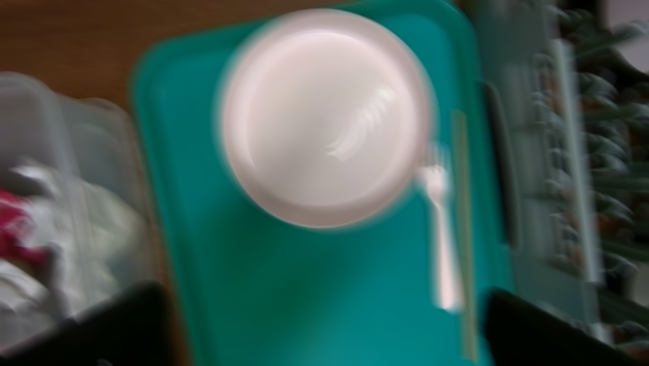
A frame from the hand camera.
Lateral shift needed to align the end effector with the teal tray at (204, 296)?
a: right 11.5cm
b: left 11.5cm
b: left 11.5cm
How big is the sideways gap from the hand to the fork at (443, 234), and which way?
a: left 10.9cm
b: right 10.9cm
b: right 10.9cm
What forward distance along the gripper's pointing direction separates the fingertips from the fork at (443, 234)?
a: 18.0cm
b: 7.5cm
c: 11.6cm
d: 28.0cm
a: 18.0cm
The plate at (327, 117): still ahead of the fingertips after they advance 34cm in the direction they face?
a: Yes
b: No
b: No
